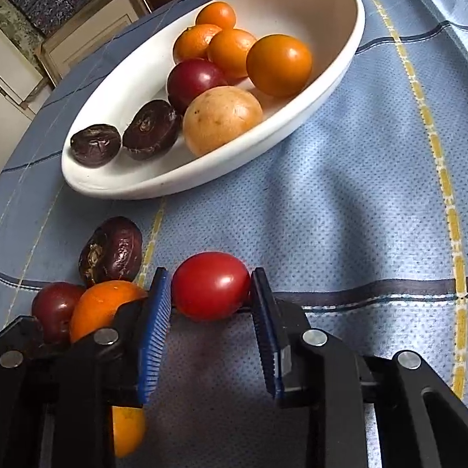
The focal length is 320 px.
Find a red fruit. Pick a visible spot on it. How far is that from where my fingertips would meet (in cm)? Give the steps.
Where the fingertips would meet: at (214, 284), depth ≈ 12.9 cm
Red fruit: at (210, 284), depth ≈ 11.6 cm
Forward = object depth - fingertip depth = 11.6 - 12.9 = -1.3 cm
Right of the fingertips ≈ -0.2 cm
Down from the fingertips ≈ -0.4 cm
Total distance = √(forward² + right² + down²) = √((-1.3)² + (-0.2)² + (-0.4)²) = 1.4 cm
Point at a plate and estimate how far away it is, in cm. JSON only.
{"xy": [320, 10], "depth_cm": 20.8}
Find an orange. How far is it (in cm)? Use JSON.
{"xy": [280, 62], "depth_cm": 15.7}
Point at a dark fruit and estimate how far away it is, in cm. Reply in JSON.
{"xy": [112, 254], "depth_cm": 16.6}
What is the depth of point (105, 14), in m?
1.08
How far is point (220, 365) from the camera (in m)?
0.12
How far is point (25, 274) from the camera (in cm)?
24.9
